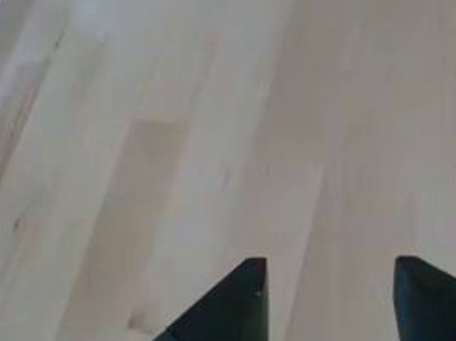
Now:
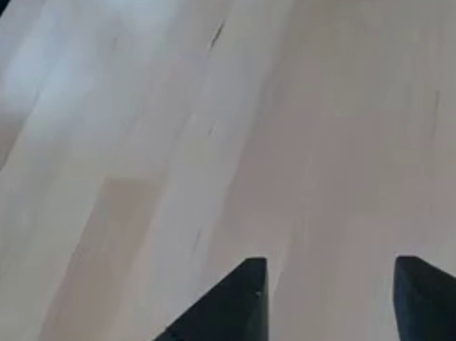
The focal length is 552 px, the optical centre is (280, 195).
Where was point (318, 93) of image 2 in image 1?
[346, 23]
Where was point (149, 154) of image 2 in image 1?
[174, 95]
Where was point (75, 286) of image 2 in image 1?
[106, 229]
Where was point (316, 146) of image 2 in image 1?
[346, 77]
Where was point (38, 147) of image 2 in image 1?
[62, 94]
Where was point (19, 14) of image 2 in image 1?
out of view
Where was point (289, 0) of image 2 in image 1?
out of view
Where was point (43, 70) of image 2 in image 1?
[62, 16]
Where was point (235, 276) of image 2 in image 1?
on the gripper
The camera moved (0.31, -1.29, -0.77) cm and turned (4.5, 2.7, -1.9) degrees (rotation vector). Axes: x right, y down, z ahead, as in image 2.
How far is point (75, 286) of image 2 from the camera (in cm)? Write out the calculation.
Same point in image 1: (106, 229)
Lens distortion: small
With the camera's turn undone = (106, 229) rotated by (-4.5, -2.7, 1.9) degrees = (74, 267)
Disparity in y = 267 - 286 = -19 px
Pixels from centre = 267 - 195 = 72 px
Depth = (focal length * move down - pixels from centre * move ahead) / disparity = (552 * (-1.29) - 72 * (-0.77)) / (-19) = (-712.08 - (-55.44)) / (-19) = -656.64 / (-19) = 34.6 cm
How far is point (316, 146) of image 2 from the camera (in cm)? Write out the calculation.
Same point in image 1: (346, 77)
Lens distortion: small
With the camera's turn undone = (346, 77) rotated by (-4.5, -2.7, 1.9) degrees = (322, 124)
Disparity in y = 124 - 146 = -22 px
Pixels from centre = 124 - 195 = -71 px
Depth = (focal length * move down - pixels from centre * move ahead) / disparity = (552 * (-1.29) - (-71) * (-0.77)) / (-22) = (-712.08 - 54.67) / (-22) = -766.75 / (-22) = 34.9 cm
